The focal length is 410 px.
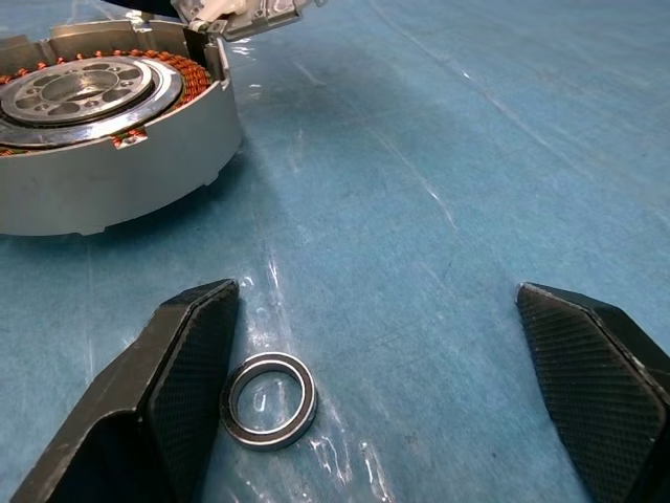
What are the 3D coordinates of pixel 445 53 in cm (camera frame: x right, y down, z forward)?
(6.3, -10.8, 21.9)

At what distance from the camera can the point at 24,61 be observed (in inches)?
5.76

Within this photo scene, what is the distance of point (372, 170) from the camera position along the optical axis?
146 millimetres

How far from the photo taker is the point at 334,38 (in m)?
0.24

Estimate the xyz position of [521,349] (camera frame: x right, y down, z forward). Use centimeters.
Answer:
(4.6, 2.2, 9.6)

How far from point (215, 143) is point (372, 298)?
6.4cm

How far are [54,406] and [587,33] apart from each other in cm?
30.4

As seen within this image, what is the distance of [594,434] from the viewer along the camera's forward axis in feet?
0.23

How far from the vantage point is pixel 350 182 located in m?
0.14

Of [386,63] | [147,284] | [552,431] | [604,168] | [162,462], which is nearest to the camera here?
[162,462]

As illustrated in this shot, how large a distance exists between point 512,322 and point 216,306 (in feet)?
0.23

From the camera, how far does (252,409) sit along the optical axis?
0.09 metres

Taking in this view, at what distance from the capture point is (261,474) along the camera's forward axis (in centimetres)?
8.0

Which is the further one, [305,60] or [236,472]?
[305,60]

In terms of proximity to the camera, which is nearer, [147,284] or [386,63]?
[147,284]

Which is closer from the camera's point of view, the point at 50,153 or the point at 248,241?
the point at 50,153

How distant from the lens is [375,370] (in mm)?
94

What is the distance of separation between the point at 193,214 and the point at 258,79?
99mm

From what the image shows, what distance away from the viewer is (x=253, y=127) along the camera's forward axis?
16.7 centimetres

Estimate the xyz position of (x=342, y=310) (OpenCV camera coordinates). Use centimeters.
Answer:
(0.4, 1.4, 10.5)

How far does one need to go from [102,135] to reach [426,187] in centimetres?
9.9

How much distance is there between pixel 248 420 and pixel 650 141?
17.4cm

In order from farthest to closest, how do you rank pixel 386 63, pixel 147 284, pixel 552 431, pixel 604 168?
pixel 386 63 > pixel 604 168 > pixel 147 284 > pixel 552 431
